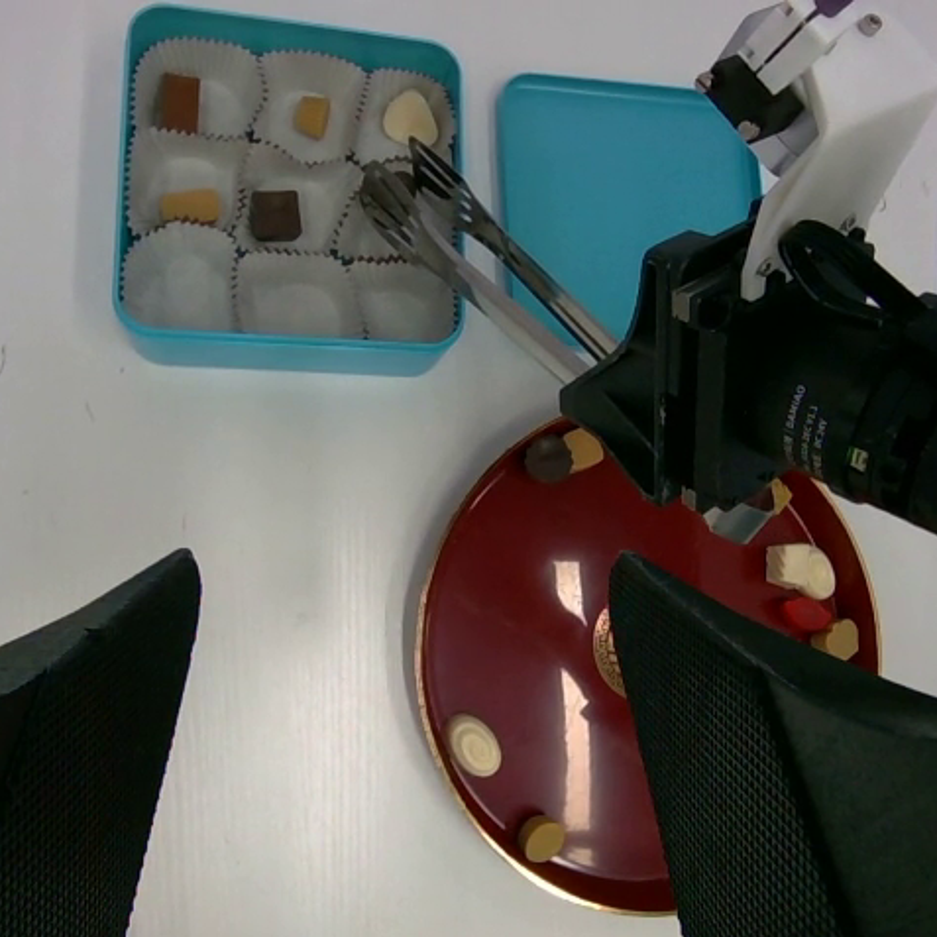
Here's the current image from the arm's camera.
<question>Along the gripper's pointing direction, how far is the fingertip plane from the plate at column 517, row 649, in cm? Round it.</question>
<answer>That'd be 13 cm.</answer>
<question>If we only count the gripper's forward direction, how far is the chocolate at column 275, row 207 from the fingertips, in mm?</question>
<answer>Around 323 mm to go.</answer>
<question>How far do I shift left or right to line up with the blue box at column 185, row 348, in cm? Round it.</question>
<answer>Close to 12 cm left.</answer>
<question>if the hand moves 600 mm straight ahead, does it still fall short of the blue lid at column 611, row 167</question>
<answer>No.</answer>
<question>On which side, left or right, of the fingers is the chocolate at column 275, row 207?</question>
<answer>Hmm, left.</answer>
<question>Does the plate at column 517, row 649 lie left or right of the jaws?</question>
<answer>Should be right.</answer>
